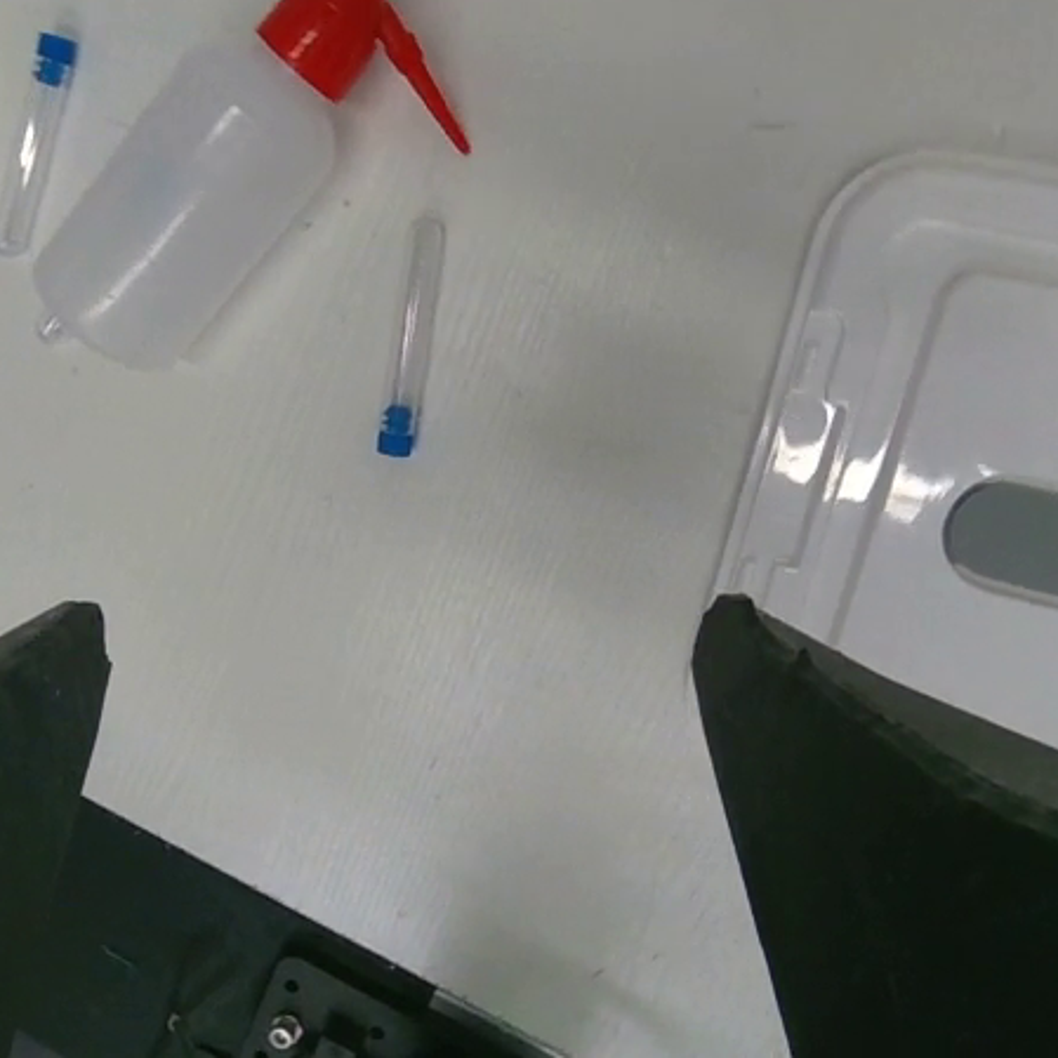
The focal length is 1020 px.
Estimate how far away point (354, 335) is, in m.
0.374
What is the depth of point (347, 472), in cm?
38.4
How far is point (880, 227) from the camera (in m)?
0.318
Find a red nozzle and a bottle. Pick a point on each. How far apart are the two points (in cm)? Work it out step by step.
Red nozzle: at (335, 20), depth ≈ 31.5 cm
Bottle: at (210, 180), depth ≈ 32.3 cm
Offset in the image plane ≈ 6.2 cm
Depth offset = 32.3 - 31.5 = 0.8 cm
Distance = √(offset in the image plane² + depth offset²) = √(6.2² + 0.8²) = 6.3 cm
